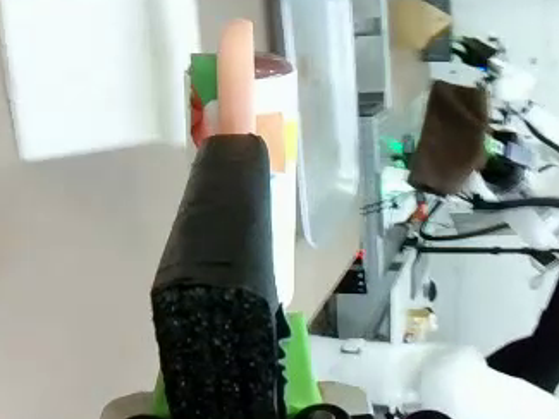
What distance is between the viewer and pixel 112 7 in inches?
13.21

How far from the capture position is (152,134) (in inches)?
14.21

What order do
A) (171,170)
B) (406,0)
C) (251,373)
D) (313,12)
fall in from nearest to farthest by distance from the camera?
(251,373) → (171,170) → (313,12) → (406,0)

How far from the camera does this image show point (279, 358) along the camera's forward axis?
0.108 m

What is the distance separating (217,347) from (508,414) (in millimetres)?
988

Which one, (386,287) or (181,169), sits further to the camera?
(386,287)

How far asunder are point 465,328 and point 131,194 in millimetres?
3868

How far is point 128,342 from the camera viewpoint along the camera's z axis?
46.1 cm

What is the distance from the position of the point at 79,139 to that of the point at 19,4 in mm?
88

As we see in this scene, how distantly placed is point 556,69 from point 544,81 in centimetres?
11.6

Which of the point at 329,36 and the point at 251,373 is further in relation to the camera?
the point at 329,36

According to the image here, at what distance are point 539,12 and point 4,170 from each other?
159.55 inches

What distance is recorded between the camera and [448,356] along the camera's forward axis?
1042 mm

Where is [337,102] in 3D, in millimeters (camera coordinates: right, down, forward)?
(97, -175, 1004)

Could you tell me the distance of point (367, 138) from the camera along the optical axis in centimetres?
217.1

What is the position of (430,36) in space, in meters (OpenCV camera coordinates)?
(0.529, -0.589, 2.045)

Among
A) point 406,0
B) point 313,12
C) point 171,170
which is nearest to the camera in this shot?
point 171,170

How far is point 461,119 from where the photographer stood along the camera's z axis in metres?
0.847

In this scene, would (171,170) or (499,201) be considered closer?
(171,170)

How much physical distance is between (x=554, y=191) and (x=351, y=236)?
0.381 metres

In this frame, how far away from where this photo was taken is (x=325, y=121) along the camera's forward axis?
37.13 inches

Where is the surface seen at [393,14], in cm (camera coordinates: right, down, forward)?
(41.0, -68.4, 210.1)

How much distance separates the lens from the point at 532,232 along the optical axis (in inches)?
42.43
